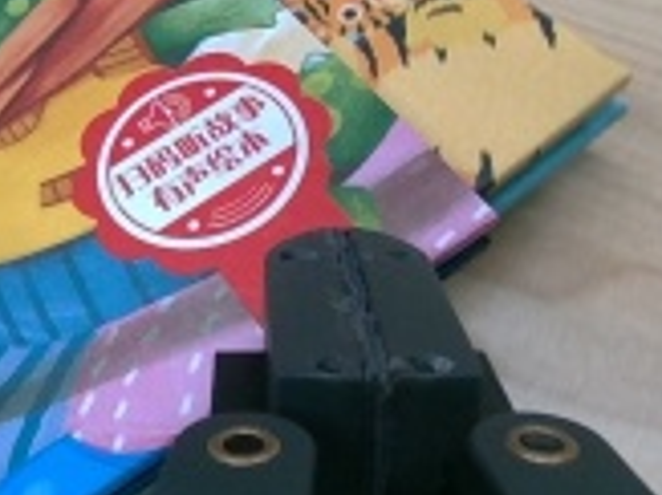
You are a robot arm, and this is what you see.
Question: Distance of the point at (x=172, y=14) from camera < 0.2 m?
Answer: yes

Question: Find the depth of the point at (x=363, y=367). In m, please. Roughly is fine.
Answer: 0.08

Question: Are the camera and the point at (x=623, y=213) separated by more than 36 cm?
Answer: no

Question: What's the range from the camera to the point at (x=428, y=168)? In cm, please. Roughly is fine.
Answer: 13

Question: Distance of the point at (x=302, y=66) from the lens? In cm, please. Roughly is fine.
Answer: 13

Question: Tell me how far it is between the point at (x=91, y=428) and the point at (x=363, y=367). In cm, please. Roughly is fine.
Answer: 3

